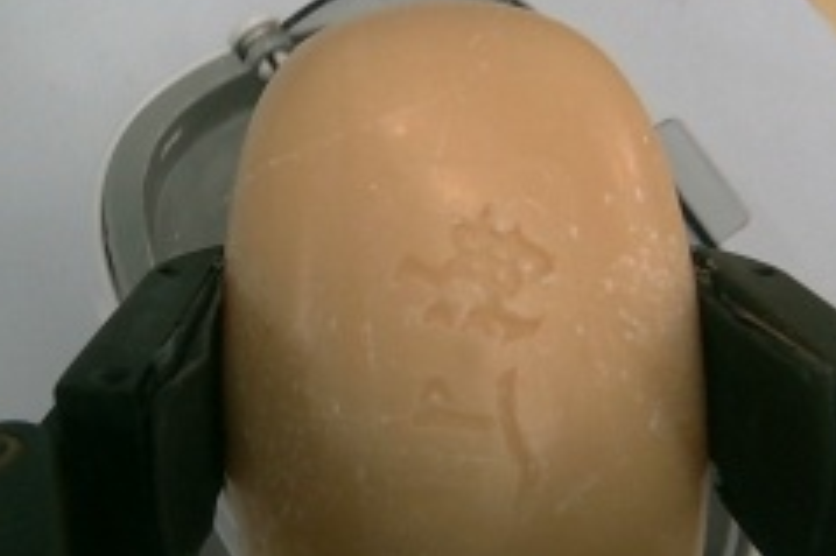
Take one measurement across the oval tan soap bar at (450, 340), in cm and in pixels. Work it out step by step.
Real size ≈ 4.8 cm
Edges: (225, 340), (697, 340)
Size in pixels = 697 − 225 = 472 px
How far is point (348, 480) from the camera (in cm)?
7.0
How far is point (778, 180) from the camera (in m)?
0.187
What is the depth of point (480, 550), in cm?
6.7
